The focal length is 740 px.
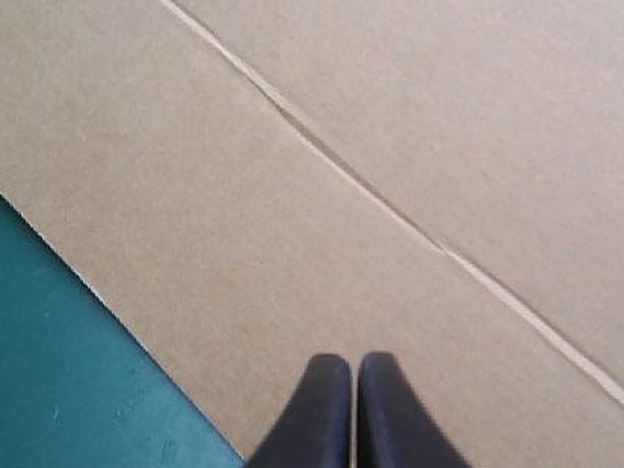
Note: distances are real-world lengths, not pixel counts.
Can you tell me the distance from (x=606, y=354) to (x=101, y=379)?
0.174 meters

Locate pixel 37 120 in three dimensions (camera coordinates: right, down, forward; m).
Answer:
(-0.112, -0.047, 0.310)

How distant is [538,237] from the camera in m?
0.263

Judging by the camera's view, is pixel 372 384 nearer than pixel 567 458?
Yes

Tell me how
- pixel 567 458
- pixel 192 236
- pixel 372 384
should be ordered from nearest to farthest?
pixel 372 384 → pixel 567 458 → pixel 192 236

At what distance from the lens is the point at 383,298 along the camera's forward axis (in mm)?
271

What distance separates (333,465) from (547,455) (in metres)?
0.179

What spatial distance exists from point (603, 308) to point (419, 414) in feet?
0.577

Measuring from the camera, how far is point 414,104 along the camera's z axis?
28.7 cm

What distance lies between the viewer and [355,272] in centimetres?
27.7

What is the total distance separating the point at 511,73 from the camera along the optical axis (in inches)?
11.02

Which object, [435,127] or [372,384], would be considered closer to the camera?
[372,384]

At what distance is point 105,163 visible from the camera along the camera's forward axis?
0.303m

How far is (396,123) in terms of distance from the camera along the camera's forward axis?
11.29 inches

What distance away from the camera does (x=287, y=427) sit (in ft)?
0.310

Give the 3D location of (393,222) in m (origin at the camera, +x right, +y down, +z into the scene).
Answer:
(0.031, -0.004, 0.279)

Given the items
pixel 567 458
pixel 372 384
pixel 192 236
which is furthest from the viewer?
pixel 192 236

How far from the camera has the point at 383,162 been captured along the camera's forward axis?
28.5 cm

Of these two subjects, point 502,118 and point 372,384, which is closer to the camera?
point 372,384

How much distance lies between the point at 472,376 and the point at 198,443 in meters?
0.096

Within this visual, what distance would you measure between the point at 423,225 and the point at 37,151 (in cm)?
15.8

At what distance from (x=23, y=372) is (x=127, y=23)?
15.0 centimetres

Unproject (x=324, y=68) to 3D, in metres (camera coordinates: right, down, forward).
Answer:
(0.005, -0.067, 0.301)
